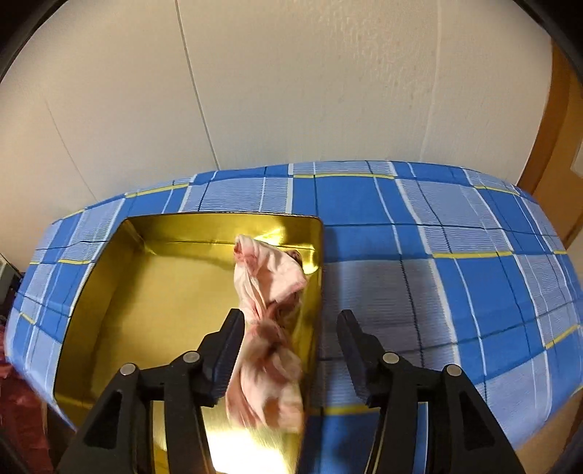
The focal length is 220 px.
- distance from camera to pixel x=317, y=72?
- From the lens, pixel x=317, y=72 is about 240mm away.
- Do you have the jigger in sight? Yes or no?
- No.
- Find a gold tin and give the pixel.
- x=145, y=291
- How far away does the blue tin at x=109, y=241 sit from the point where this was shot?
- I can't see the blue tin here.
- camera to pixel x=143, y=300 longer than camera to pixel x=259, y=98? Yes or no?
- No.
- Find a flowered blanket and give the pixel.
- I'd need a view that shows the flowered blanket, and this one doesn't.
